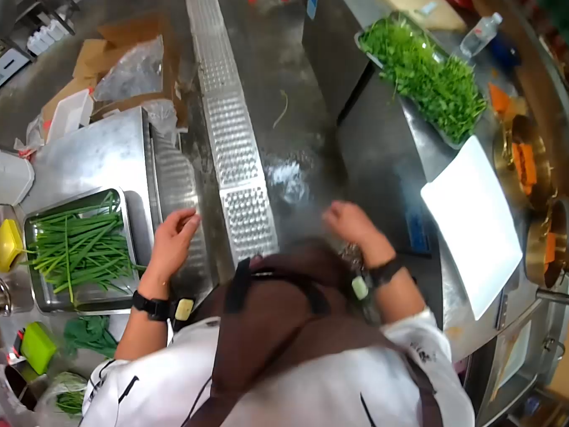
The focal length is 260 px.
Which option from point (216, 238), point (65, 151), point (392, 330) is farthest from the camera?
point (216, 238)

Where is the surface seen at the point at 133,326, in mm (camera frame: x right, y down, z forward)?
(-222, 177, 317)

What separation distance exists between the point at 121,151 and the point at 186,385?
57.0 centimetres

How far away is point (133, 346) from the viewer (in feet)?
1.025

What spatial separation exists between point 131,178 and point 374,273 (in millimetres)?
558

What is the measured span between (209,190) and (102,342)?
968 millimetres

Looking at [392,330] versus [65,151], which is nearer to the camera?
[392,330]

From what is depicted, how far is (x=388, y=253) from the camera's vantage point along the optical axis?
429 millimetres

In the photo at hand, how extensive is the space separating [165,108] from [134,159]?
1.769 feet

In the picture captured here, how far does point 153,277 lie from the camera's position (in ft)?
1.125

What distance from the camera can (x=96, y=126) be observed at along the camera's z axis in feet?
1.788

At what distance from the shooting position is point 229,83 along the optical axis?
141.0 cm

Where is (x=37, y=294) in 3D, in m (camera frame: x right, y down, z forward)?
(-0.674, 0.241, 0.442)

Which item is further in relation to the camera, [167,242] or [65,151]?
[65,151]

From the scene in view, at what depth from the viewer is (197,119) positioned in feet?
4.460

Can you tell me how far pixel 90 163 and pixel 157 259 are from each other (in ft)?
1.298

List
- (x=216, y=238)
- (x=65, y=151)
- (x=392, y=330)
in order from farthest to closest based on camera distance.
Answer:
1. (x=216, y=238)
2. (x=65, y=151)
3. (x=392, y=330)

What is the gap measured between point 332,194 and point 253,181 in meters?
0.454

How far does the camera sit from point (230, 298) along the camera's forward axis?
1.251ft

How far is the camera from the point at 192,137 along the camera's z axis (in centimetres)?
135.1

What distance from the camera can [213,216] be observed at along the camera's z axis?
4.294 feet

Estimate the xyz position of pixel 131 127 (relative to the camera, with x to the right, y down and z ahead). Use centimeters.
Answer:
(-38.7, -22.5, 55.3)
